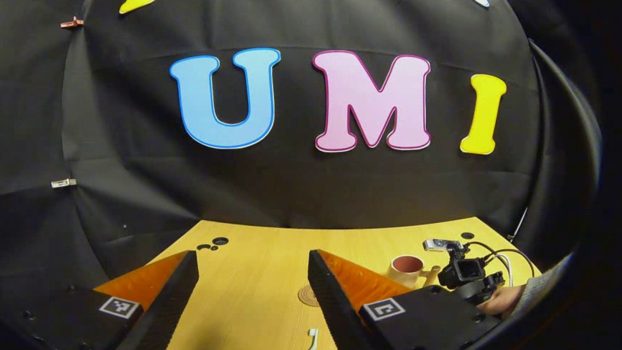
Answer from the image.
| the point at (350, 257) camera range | 64.2 cm |
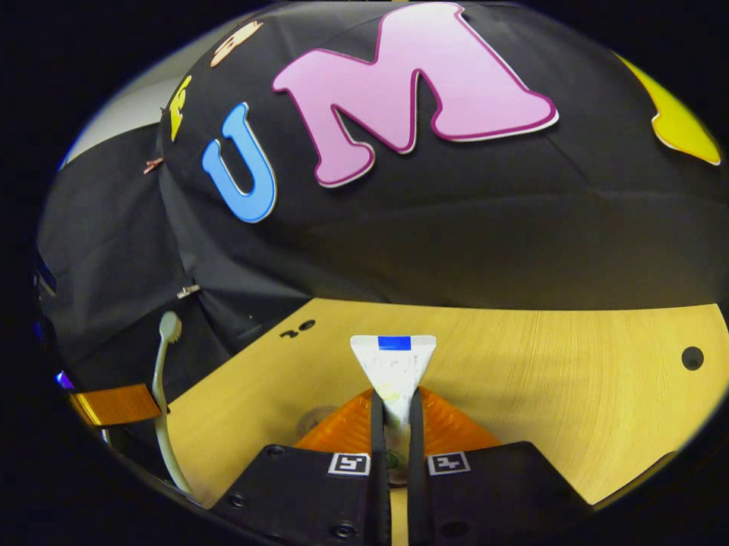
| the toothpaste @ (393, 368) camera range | 12.3 cm |
